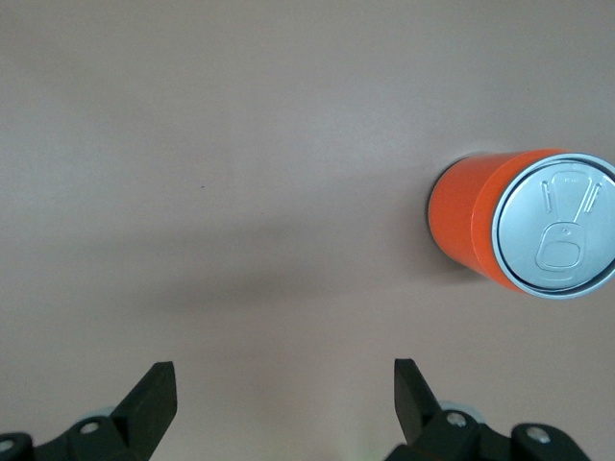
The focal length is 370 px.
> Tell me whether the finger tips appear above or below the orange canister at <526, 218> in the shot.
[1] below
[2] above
1
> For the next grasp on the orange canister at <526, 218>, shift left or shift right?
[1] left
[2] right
2
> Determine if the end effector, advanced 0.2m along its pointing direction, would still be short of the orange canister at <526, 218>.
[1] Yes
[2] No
1
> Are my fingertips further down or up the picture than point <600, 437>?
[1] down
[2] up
2
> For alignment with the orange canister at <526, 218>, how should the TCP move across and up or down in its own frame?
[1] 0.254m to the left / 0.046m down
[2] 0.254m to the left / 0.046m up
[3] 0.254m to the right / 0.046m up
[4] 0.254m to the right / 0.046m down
3
